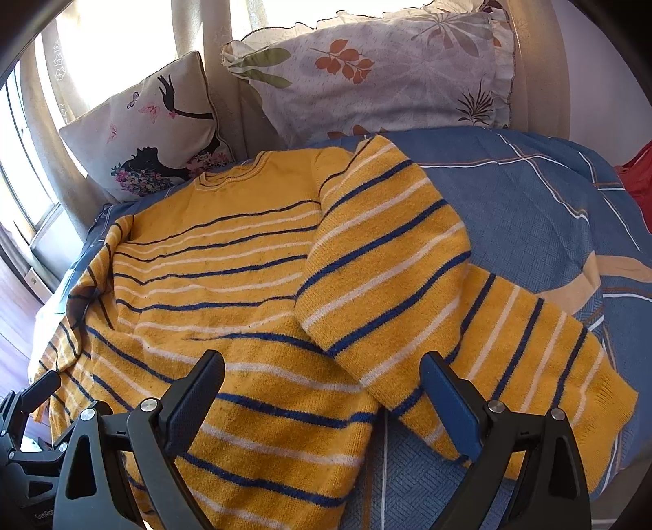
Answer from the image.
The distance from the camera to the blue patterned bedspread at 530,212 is 18 centimetres.
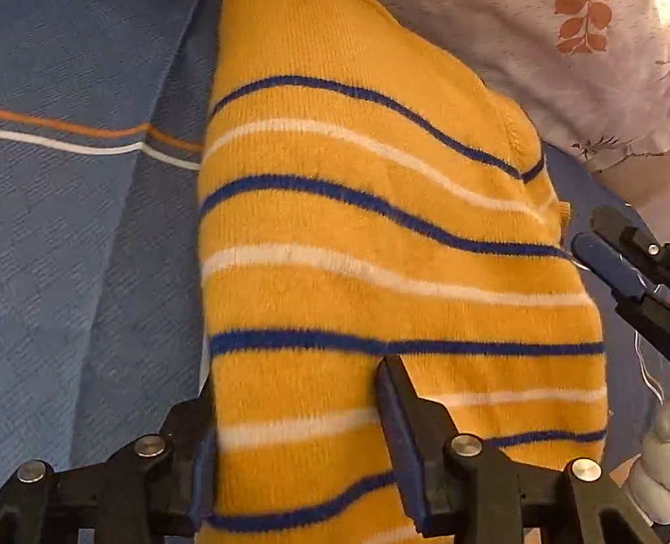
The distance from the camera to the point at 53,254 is 12 centimetres.
